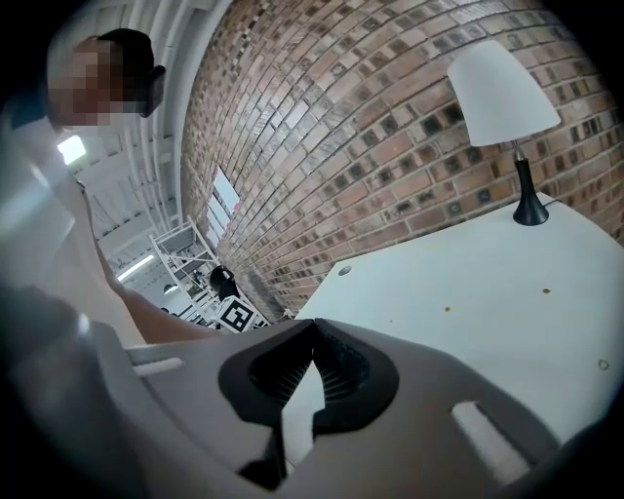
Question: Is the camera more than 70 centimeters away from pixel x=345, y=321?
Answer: No.

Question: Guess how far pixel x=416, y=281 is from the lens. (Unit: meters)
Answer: 0.293

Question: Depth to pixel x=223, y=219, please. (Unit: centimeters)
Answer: 114.9

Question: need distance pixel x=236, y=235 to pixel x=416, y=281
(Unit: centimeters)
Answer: 124.8

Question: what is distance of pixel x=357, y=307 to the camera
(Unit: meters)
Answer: 0.345

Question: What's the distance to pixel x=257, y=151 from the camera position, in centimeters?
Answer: 60.7

